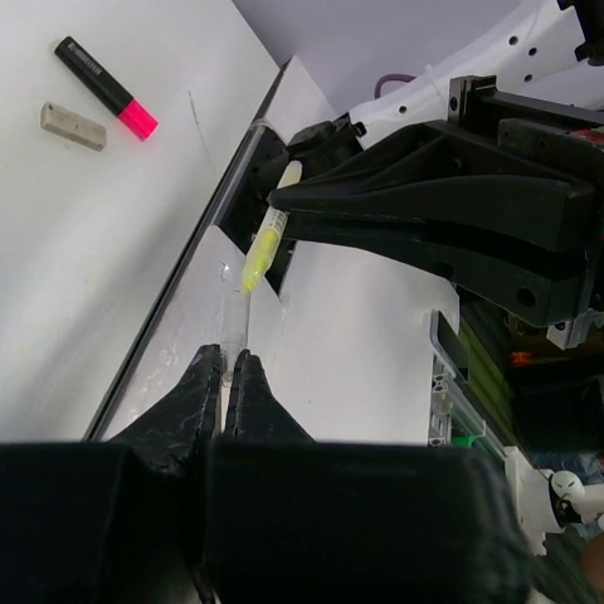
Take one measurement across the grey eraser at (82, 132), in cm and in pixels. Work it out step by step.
Actual span ~ 5.7 cm
Opposite edges: (40, 112), (106, 143)
Span in pixels = sqrt((106 - 40)**2 + (143 - 112)**2) = 73 px
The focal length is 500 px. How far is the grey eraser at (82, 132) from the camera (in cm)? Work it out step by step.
Depth = focal length * actual span / span in pixels = 500 * 5.7 / 73 = 39.0 cm
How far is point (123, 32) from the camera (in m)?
0.497
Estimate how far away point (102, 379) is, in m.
0.383
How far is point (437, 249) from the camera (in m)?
0.191
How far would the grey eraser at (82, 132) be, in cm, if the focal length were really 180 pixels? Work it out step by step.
Depth = focal length * actual span / span in pixels = 180 * 5.7 / 73 = 14.1 cm
